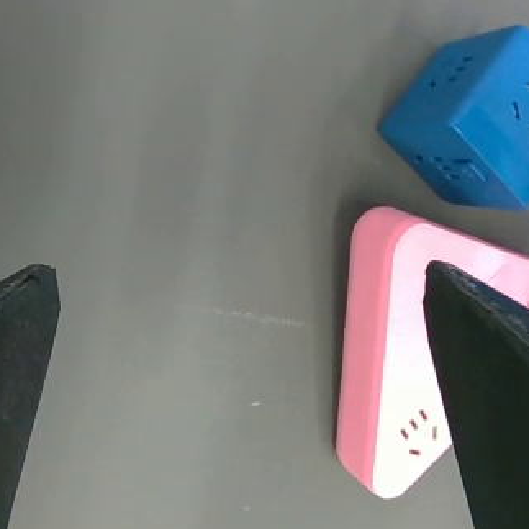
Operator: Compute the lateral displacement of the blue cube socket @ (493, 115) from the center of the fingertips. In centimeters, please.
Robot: Right by 10.7 cm.
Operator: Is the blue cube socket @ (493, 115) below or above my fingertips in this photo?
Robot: Above.
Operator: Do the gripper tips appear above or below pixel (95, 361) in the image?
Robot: Above.
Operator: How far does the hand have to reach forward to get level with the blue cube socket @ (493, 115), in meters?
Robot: About 0.119 m.
